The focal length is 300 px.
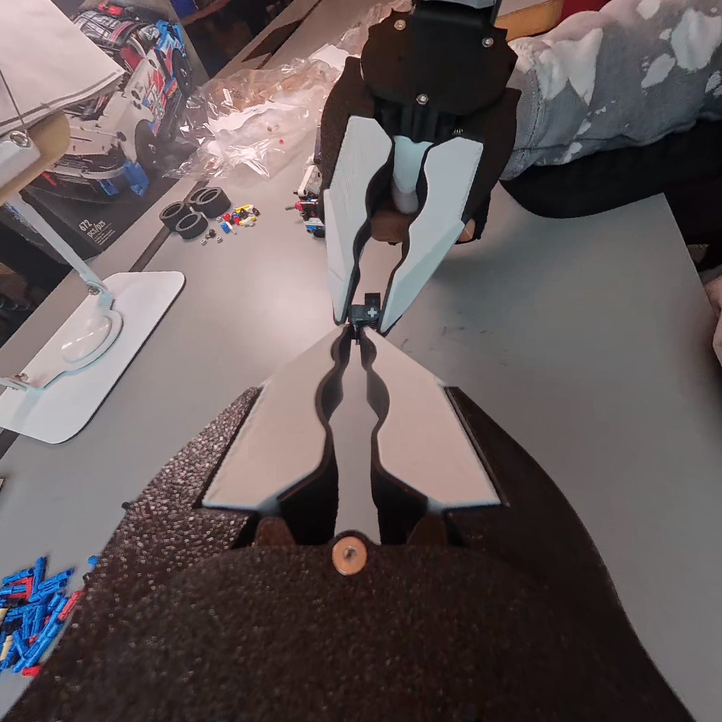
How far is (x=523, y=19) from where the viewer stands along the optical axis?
17.70 inches

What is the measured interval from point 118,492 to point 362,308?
0.256 metres

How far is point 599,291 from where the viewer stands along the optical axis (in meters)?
0.218

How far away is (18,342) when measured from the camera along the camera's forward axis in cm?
41.6

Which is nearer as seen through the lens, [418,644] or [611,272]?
[418,644]

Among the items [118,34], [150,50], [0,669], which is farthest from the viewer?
[150,50]

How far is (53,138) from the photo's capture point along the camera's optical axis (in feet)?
0.931

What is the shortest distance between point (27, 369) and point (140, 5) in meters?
0.558

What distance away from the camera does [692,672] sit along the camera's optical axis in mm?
121

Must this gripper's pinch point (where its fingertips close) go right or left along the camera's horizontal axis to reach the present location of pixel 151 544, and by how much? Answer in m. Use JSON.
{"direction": "left", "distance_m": 0.039}

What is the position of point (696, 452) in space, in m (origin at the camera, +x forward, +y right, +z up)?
(0.157, 0.174, -0.047)

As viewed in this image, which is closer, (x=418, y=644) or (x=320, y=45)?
(x=418, y=644)

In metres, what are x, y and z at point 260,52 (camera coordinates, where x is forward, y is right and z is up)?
(0.789, -0.261, 0.803)

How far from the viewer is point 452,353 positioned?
0.740 ft

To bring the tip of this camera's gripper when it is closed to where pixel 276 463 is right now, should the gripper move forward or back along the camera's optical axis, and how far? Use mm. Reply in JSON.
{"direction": "back", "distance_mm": 81}

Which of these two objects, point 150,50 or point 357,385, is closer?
point 357,385

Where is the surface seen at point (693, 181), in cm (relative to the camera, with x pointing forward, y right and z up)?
(24.1, 26.5, 14.3)

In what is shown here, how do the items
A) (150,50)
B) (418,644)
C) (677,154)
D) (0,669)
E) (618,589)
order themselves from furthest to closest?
(150,50) → (677,154) → (0,669) → (618,589) → (418,644)

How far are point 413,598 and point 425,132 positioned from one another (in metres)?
0.193

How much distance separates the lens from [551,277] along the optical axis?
23.5 centimetres

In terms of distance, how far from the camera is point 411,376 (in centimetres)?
10.2

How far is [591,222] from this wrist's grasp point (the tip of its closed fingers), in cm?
23.8

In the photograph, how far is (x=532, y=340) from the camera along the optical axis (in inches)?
8.42

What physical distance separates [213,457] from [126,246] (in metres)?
0.573

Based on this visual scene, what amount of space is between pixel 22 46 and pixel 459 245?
17.31 inches

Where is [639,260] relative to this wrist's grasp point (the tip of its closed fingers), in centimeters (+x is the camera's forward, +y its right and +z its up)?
(6.9, 20.4, 5.9)
